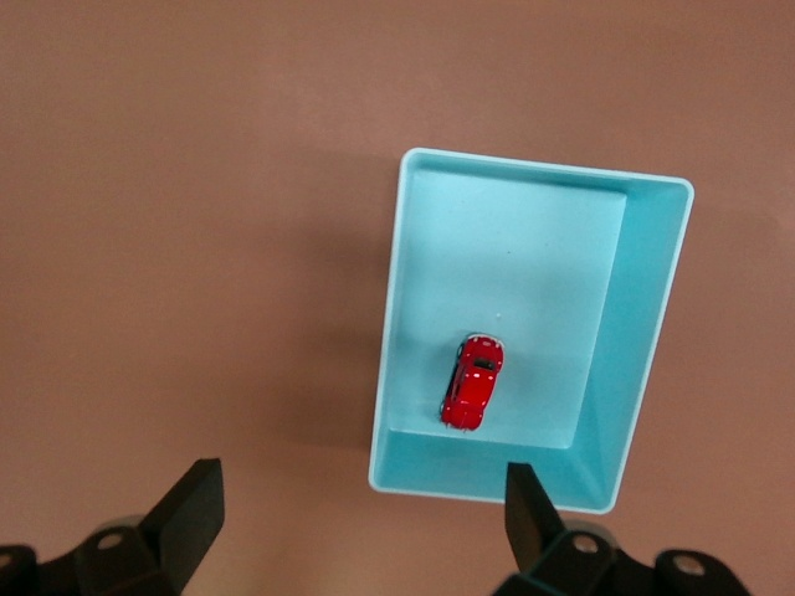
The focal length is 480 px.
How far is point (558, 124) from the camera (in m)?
0.468
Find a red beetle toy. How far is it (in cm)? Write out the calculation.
Location: (472, 379)
Edge pixels: (459, 428), (487, 336)
Span in pixels = sqrt((487 - 459)^2 + (428 - 336)^2) = 96 px
Physical span ≈ 10.3 cm
Distance from the camera = focal length * physical span / span in pixels = 480 * 10.3 / 96 = 51.5 cm
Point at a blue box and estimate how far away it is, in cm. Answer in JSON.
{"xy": [637, 348], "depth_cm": 43.9}
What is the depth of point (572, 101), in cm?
46.3
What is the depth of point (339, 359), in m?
0.533
